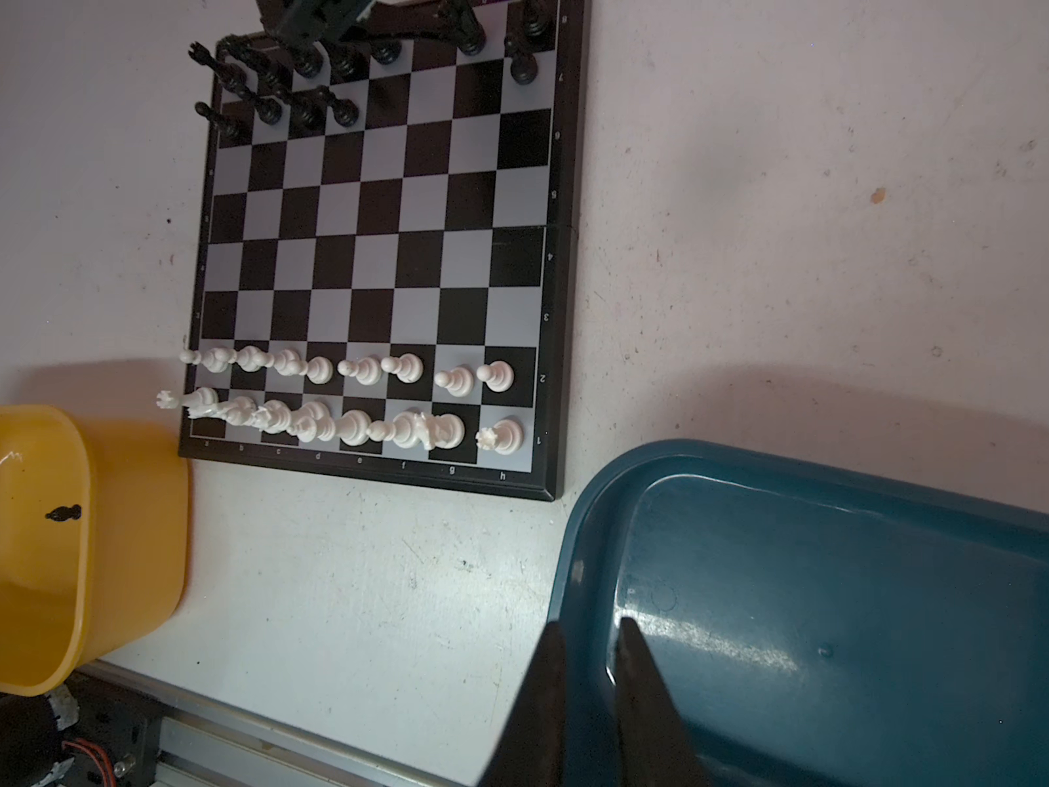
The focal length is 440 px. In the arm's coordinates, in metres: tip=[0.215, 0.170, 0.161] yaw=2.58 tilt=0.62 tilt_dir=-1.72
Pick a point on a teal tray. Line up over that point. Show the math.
Teal tray: pixel (933, 648)
Going straight down, the gripper lands at: (655, 518)
Error right in the picture ≈ 0.124 m
Error up in the picture ≈ -0.049 m
Picture right, in the arm's axes = (cos(yaw), sin(yaw)) = (cos(2.58), sin(2.58)) = (-0.846, 0.533)
Picture up, in the arm's axes = (-sin(yaw), cos(yaw)) = (-0.533, -0.846)
Move = error right × picture right + error up × picture up = 0.124 × (-0.846, 0.533) + (-0.049) × (-0.533, -0.846) = (-0.079, 0.108) m
New position = tip + move = (0.215, 0.170) + (-0.079, 0.108) = (0.136, 0.278) m
Distance to move = √((-0.079)² + 0.108²) = 0.134 m
Lined up already (within 0.02 m)? 0.134 ≥ 0.02, so no
